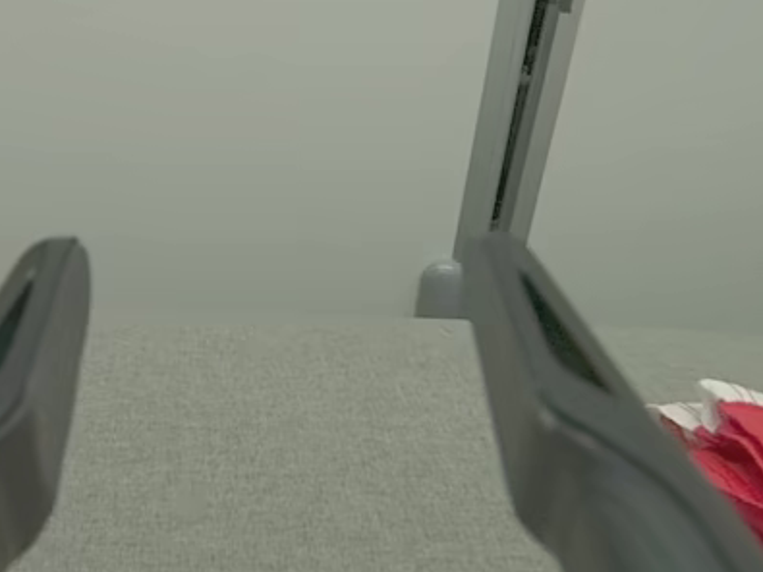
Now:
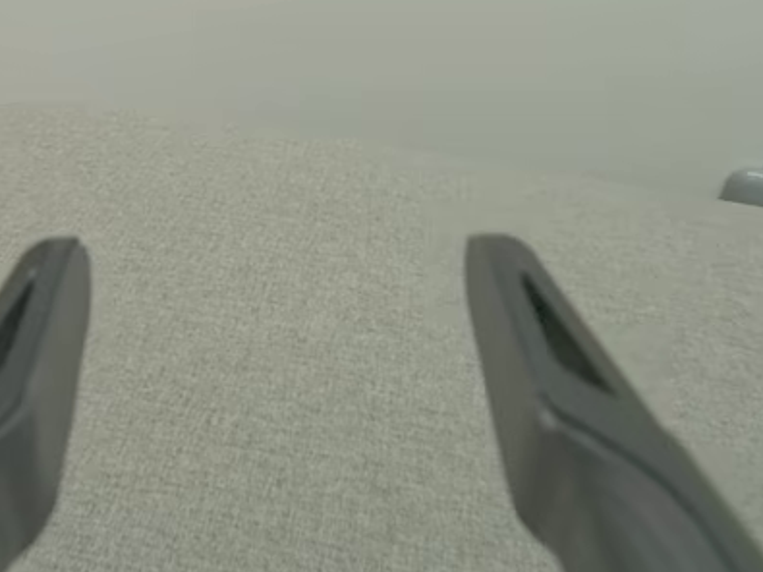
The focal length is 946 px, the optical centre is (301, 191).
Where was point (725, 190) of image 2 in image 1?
[419, 289]
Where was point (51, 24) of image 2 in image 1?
out of view
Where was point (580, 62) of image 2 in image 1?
[271, 182]
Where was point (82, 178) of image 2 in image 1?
out of view
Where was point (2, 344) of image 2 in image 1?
on the gripper
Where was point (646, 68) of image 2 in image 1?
[333, 180]
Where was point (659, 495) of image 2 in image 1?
on the gripper
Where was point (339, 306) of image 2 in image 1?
out of view
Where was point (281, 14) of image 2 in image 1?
out of view
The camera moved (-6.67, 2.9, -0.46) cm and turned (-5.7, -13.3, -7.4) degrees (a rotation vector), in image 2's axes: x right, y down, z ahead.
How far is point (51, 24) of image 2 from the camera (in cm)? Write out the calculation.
Same point in image 1: out of view, so can't triangulate
Estimated depth ≈ 85.4 cm
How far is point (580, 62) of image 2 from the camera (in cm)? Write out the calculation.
Same point in image 1: (271, 182)
Lens distortion: small
With the camera's turn undone = (271, 182) rotated by (5.7, 13.3, 7.4) degrees = (501, 97)
Shift in x = 501 - 580 = -79 px
Pixels from centre = 501 - 301 = 200 px
Depth = (focal length × move right - pixels from centre × move ahead) / shift = (946 × (-6.67) - 200 × (-0.46)) / (-79) = (-6309.82 - (-92)) / (-79) = -6217.82 / (-79) = 78.7 cm
